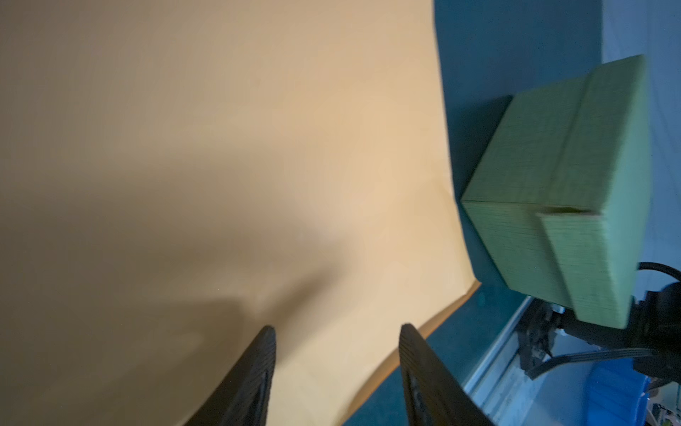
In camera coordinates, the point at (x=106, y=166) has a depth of 2.9 inches.
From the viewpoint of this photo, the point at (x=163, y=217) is 3.3 inches away.
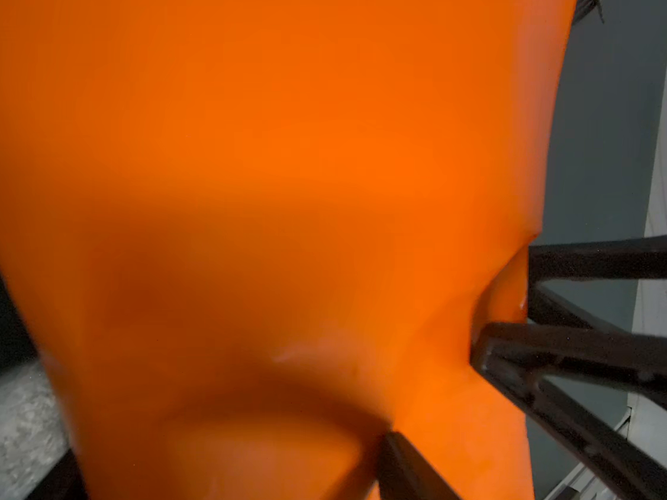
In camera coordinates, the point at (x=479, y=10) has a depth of 2.9 inches.
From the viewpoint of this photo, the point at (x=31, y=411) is 4.1 inches away.
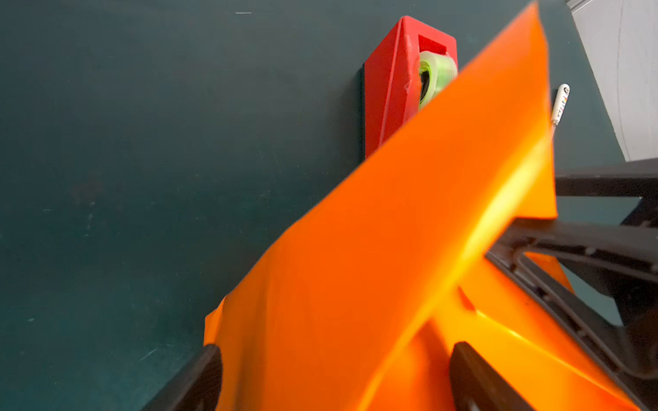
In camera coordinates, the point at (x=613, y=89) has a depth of 20.0 inches.
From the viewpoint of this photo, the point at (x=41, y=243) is 6.6 inches away.
